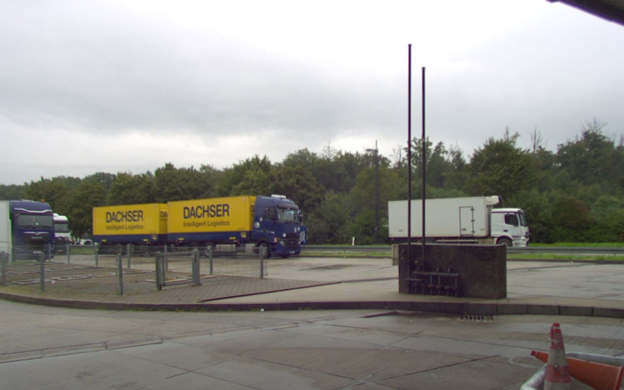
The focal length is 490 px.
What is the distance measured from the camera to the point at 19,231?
28.5 meters

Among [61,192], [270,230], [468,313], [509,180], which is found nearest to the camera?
[468,313]

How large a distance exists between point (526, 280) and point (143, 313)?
11.3 m

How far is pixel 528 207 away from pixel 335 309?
1423 inches

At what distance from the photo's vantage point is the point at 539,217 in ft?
133

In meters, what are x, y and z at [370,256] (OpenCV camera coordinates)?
(3.56, 3.66, 30.10)

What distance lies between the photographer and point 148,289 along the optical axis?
11.6m

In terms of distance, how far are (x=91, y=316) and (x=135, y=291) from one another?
2206 millimetres

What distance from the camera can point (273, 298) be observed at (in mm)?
10220

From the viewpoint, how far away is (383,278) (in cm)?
1643

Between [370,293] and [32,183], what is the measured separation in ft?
256

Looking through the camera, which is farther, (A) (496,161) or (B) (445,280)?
(A) (496,161)

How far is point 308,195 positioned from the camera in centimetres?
5415

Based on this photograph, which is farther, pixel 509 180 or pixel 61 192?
pixel 61 192

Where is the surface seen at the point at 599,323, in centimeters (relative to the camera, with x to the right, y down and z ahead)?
(453, 197, 773)

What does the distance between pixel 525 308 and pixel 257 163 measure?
49353 millimetres

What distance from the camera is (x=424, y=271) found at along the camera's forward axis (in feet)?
33.8

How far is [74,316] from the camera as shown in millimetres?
9214

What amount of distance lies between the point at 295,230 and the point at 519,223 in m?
15.9

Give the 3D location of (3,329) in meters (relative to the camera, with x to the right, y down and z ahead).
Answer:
(-5.02, 2.12, 7.76)

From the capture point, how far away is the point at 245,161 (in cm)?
5740

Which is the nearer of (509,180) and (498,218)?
(498,218)

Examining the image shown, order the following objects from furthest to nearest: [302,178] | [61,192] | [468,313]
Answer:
[61,192] > [302,178] > [468,313]
